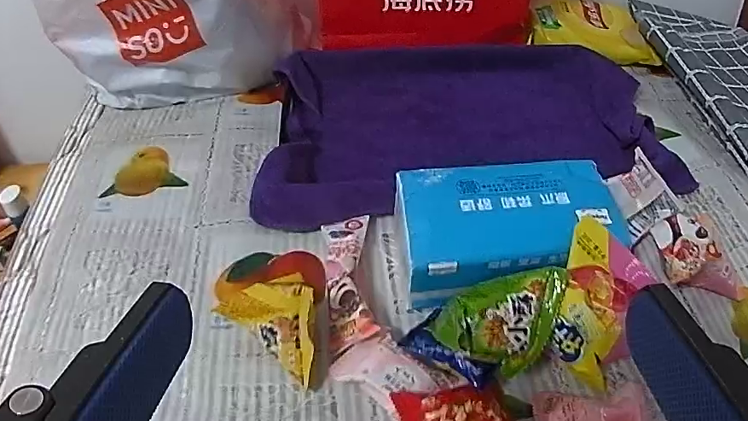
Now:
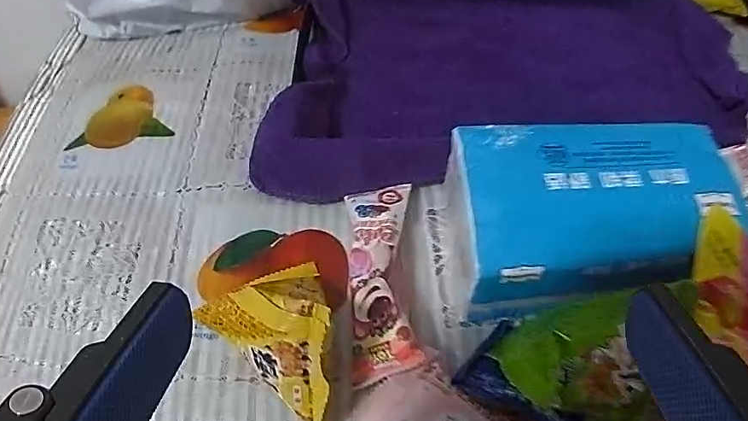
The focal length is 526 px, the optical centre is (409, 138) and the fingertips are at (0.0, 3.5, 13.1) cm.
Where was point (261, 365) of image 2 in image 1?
[266, 338]
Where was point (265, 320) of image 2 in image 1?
[269, 302]
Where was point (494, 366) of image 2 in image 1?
[427, 334]
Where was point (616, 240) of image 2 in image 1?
[512, 243]
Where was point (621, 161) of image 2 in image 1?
[518, 189]
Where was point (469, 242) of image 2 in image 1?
[406, 249]
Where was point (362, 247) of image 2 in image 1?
[334, 259]
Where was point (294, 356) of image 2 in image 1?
[289, 327]
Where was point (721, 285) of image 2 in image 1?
[589, 271]
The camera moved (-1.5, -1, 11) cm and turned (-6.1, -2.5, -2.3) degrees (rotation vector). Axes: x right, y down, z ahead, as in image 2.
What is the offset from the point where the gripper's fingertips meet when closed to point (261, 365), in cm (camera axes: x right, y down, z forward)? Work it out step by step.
Match in image 1: (266, 338)
Lens distortion: significant, but it mostly cancels in the depth
Corrected for the turn = (266, 338) rotated by (6.1, 2.5, 2.3) degrees = (288, 269)
Parallax in y = 269 - 365 = -96 px
Pixels from centre = 269 - 138 = 131 px
Depth = (focal length · move down - pixels from centre · move ahead) / parallax = (526 · (-1) - 131 · 11) / (-96) = (-526 - 1441) / (-96) = -1967 / (-96) = 20.5 cm
Right of the camera ≈ -6.4 cm
Down from the camera ≈ 9.8 cm
From the fingertips = (right, down, depth) - fingertips = (-6.4, 9.8, 20.5) - (0.0, 3.5, 13.1) = (-6.4, 6.3, 7.4) cm
Would closing now pinch that exact spot? no
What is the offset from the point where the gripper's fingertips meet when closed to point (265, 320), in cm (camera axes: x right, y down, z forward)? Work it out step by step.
Match in image 1: (269, 302)
Lens distortion: significant, but it mostly cancels in the depth
Corrected for the turn = (269, 302) rotated by (6.1, 2.5, 2.3) degrees = (292, 236)
Parallax in y = 236 - 320 = -84 px
Pixels from centre = 236 - 138 = 98 px
Depth = (focal length · move down - pixels from centre · move ahead) / parallax = (526 · (-1) - 98 · 11) / (-84) = (-526 - 1078) / (-84) = -1604 / (-84) = 19.1 cm
Right of the camera ≈ -5.7 cm
Down from the camera ≈ 7.1 cm
From the fingertips = (right, down, depth) - fingertips = (-5.7, 7.1, 19.1) - (0.0, 3.5, 13.1) = (-5.7, 3.6, 6.0) cm
Would closing now pinch that exact spot? no
